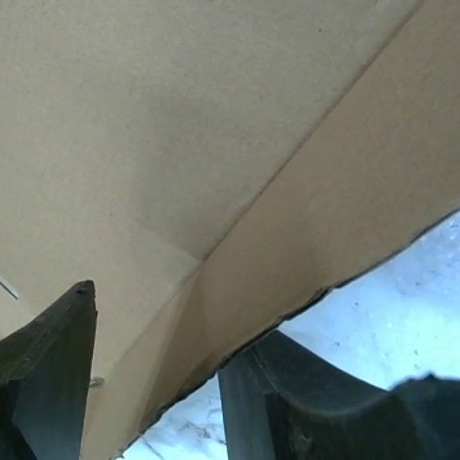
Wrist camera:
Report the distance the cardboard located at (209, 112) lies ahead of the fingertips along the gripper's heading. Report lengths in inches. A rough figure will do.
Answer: Approx. 2 in.
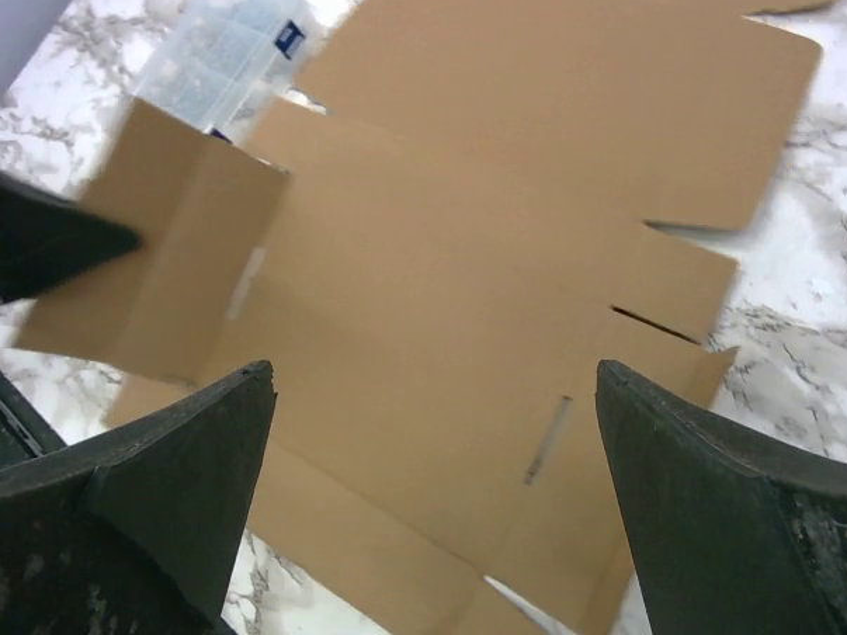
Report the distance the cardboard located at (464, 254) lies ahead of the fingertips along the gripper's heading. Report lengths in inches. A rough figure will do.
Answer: Approx. 8 in.
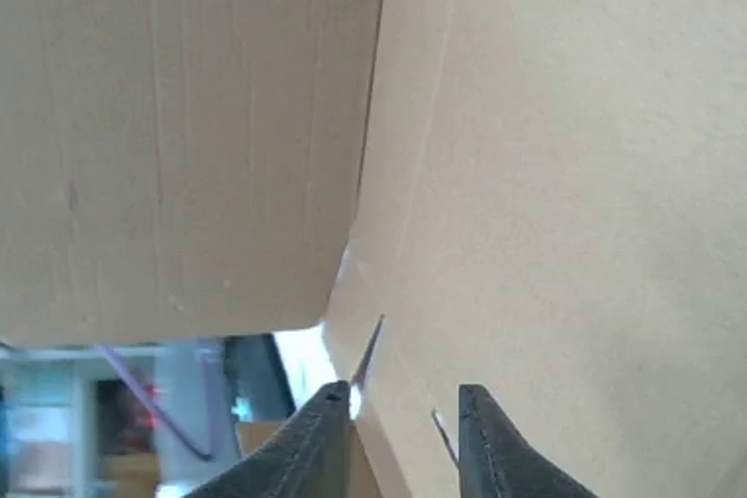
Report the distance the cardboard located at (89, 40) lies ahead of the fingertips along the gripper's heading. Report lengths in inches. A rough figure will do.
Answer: Approx. 7 in.
